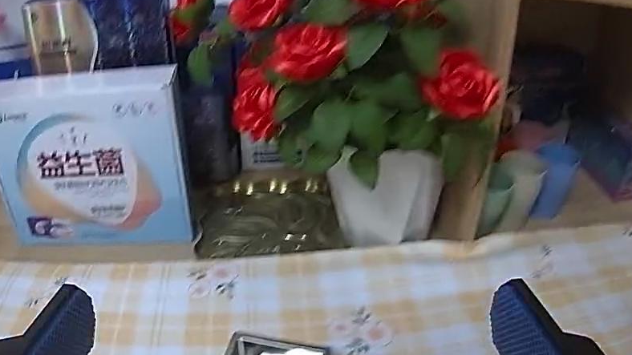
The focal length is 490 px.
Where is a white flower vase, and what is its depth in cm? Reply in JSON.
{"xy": [393, 213], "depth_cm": 58.8}
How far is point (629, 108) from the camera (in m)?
0.76
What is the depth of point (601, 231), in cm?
63.0
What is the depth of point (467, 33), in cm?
55.1
